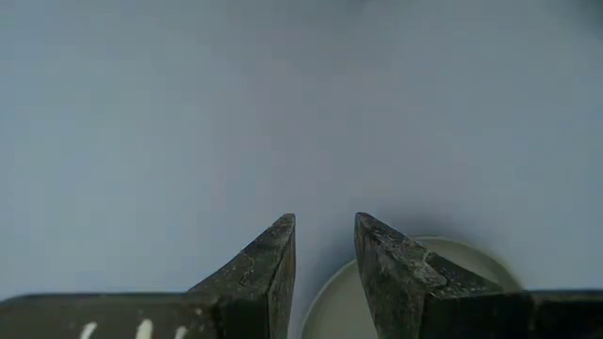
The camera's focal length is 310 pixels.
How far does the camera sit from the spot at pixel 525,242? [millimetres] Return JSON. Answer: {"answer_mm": 257}
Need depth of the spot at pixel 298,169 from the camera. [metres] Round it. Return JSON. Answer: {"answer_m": 0.24}
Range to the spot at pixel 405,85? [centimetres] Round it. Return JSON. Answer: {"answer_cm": 23}
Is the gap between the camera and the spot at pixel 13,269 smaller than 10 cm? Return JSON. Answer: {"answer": false}
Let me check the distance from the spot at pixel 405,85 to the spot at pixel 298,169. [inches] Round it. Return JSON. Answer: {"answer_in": 4}
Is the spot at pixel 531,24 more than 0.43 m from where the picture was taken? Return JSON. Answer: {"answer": false}
